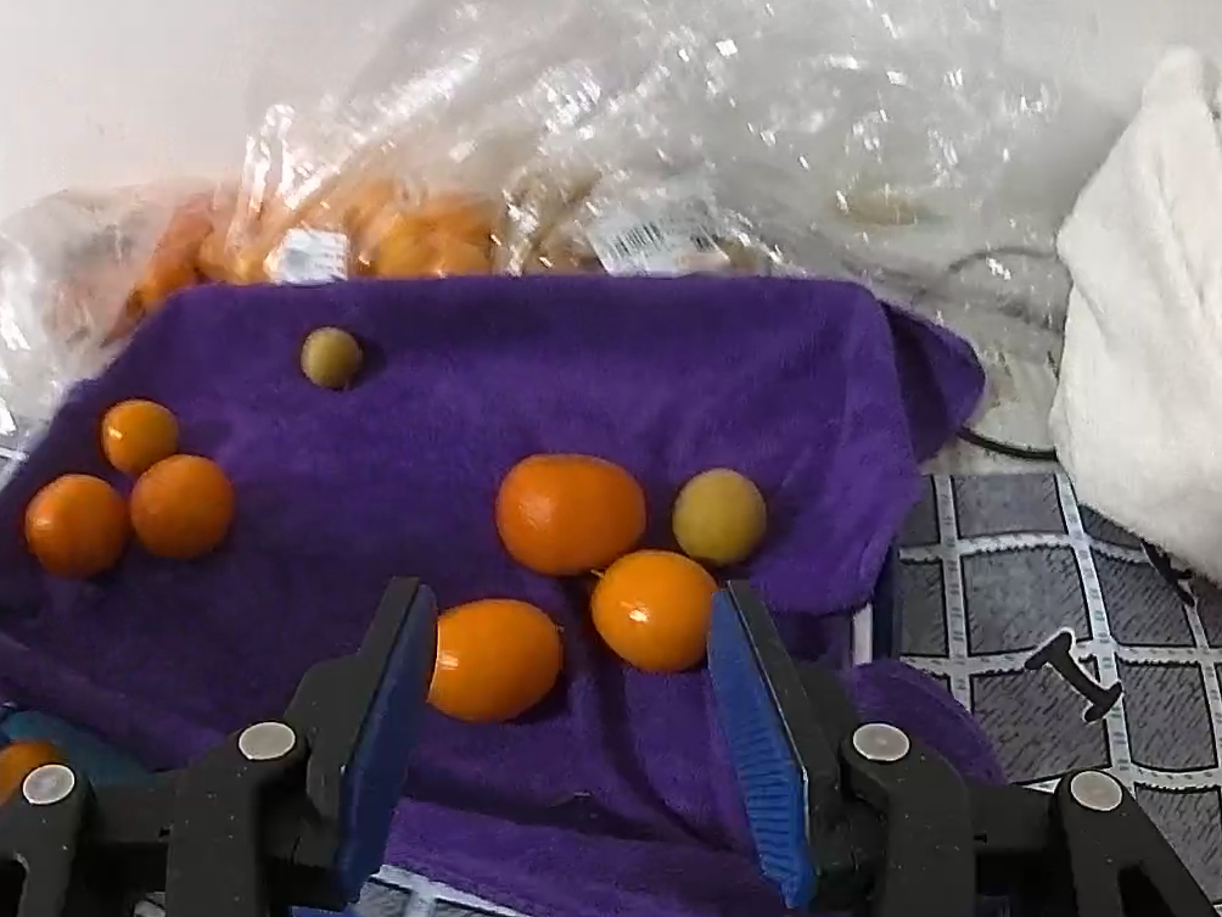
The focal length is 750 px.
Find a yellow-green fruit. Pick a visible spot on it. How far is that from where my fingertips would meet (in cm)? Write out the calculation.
Where the fingertips would meet: pixel (573, 615), depth ~ 12.9 cm
Yellow-green fruit: pixel (721, 510), depth ~ 20.2 cm
Forward = object depth - fingertip depth = 20.2 - 12.9 = 7.3 cm
Right of the fingertips ~ 4.1 cm
Down from the fingertips ~ -0.8 cm
Straight-line distance = sqrt(forward**2 + right**2 + down**2) = sqrt(7.3**2 + 4.1**2 + (-0.8)**2) = 8.4 cm
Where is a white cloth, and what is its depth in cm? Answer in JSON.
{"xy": [1214, 406], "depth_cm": 14.9}
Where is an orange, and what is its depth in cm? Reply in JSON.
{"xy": [497, 658], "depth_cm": 17.6}
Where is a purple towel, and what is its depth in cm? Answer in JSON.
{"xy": [599, 812], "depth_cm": 16.2}
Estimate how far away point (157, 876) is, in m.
0.062
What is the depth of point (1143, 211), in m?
0.190
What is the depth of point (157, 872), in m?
0.062
